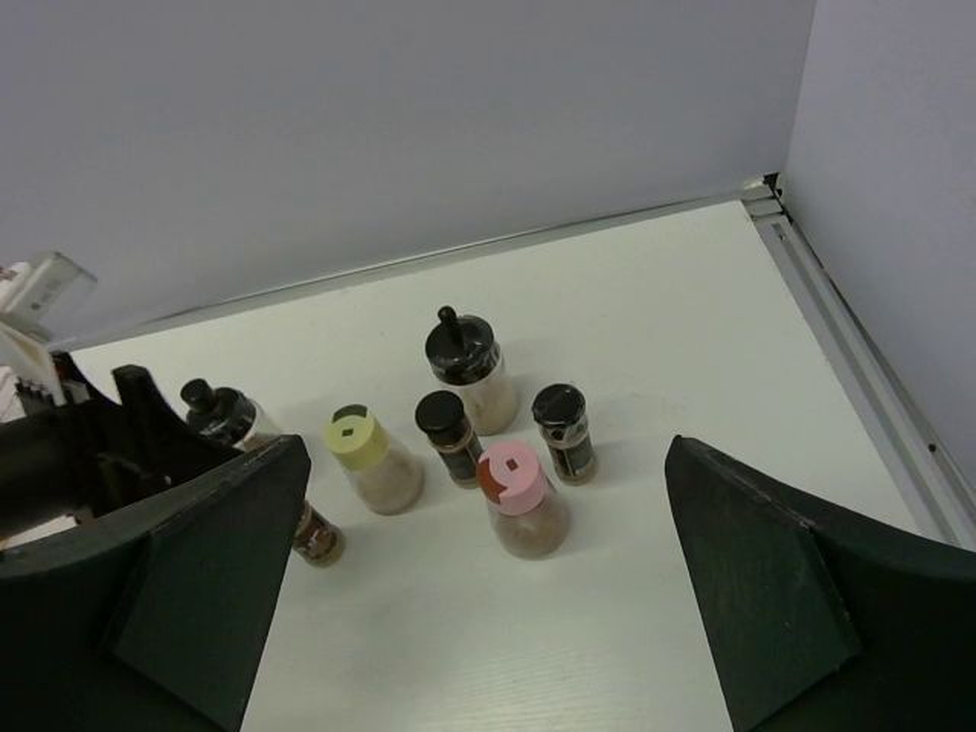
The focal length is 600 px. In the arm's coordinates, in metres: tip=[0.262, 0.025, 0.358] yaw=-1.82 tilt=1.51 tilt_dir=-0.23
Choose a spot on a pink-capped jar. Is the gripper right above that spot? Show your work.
Pink-capped jar: pixel (526, 510)
Where the gripper would land: (602, 689)
Error right in the image ≈ -0.037 m
Error up in the image ≈ 0.107 m
Image right, in the arm's axes = (cos(yaw), sin(yaw)) = (cos(-1.82), sin(-1.82)) = (-0.247, -0.969)
Image up, in the arm's axes = (-sin(yaw), cos(yaw)) = (0.969, -0.247)
Move = error right * image right + error up * image up = -0.037 * (-0.247, -0.969) + 0.107 * (0.969, -0.247) = (0.113, 0.009) m
New position = tip + move = (0.262, 0.025) + (0.113, 0.009) = (0.375, 0.034) m
Distance to move = sqrt(0.113^2 + 0.009^2) = 0.113 m
Lined up (within 0.02 m)? 0.113 >= 0.02, so no
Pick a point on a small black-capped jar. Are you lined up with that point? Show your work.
Small black-capped jar: pixel (443, 420)
Where the gripper would land: (602, 689)
Error right in the image ≈ -0.097 m
Error up in the image ≈ 0.180 m
Image right, in the arm's axes = (cos(yaw), sin(yaw)) = (cos(-1.82), sin(-1.82)) = (-0.247, -0.969)
Image up, in the arm's axes = (-sin(yaw), cos(yaw)) = (0.969, -0.247)
Move = error right * image right + error up * image up = -0.097 * (-0.247, -0.969) + 0.180 * (0.969, -0.247) = (0.198, 0.050) m
New position = tip + move = (0.262, 0.025) + (0.198, 0.050) = (0.460, 0.075) m
Distance to move = sqrt(0.198^2 + 0.050^2) = 0.204 m
Lined up (within 0.02 m)? 0.204 >= 0.02, so no
